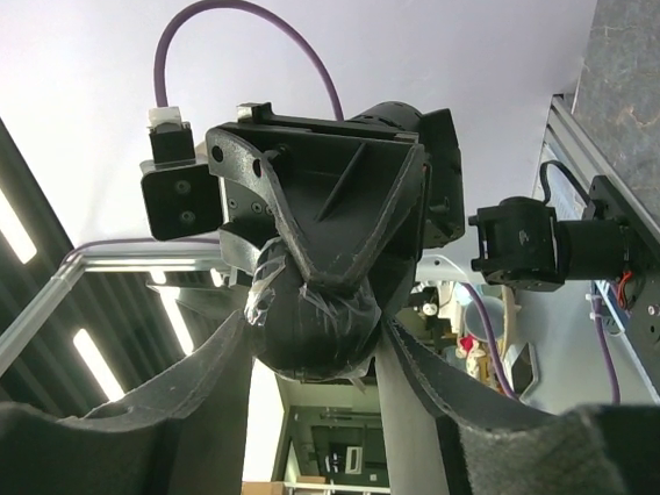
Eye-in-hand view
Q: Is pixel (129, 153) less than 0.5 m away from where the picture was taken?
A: No
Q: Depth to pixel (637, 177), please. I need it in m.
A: The depth is 0.450 m.
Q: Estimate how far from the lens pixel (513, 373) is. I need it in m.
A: 0.862 m, roughly.
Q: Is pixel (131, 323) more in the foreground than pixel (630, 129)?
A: No
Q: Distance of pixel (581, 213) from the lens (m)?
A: Its depth is about 0.554 m.
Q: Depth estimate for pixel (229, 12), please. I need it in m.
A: Depth: 0.657 m.
